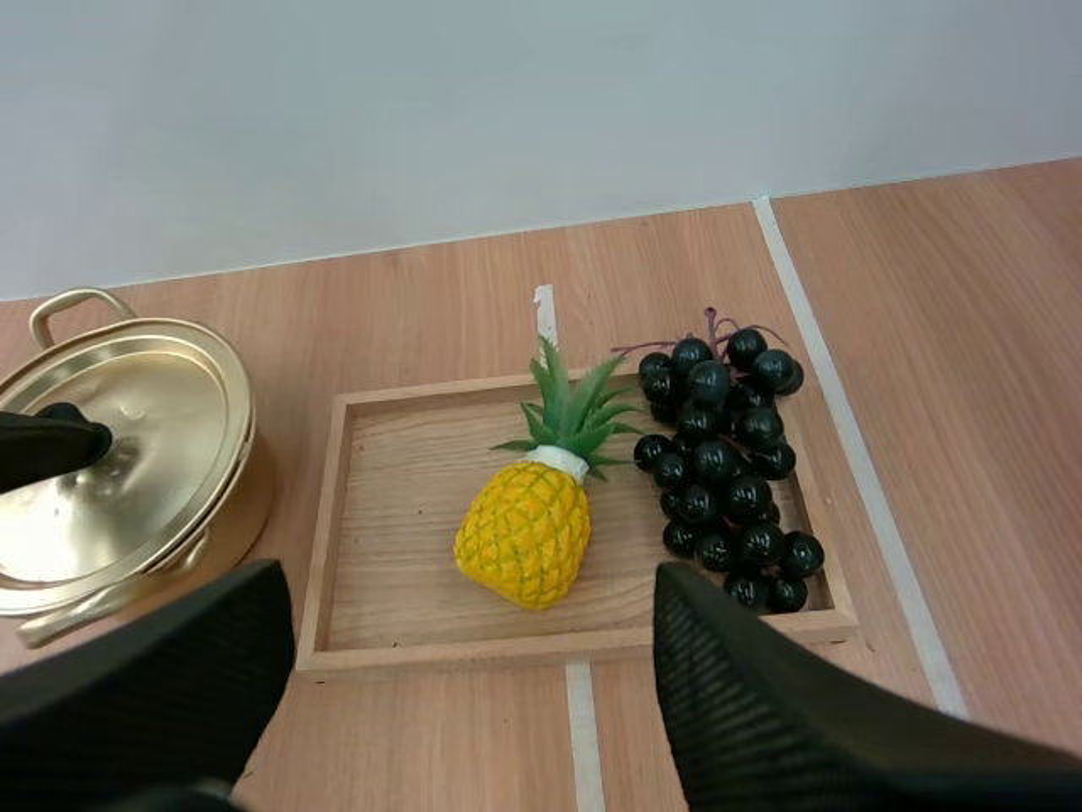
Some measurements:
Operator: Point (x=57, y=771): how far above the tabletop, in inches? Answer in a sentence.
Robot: It's 10.6 inches up.
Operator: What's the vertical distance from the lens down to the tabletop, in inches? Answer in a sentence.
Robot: It's 13.2 inches up.
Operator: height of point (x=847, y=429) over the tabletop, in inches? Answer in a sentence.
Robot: Its height is 0.0 inches.
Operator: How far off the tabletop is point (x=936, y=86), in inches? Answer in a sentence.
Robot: It's 2.8 inches up.
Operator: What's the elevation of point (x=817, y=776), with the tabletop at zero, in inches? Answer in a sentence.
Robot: It's 10.4 inches up.
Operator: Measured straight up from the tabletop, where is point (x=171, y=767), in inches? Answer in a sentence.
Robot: It's 9.8 inches up.
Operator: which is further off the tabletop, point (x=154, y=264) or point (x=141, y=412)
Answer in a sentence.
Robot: It's point (x=141, y=412).
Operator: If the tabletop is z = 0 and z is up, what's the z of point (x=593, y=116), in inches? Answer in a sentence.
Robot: It's 3.4 inches up.
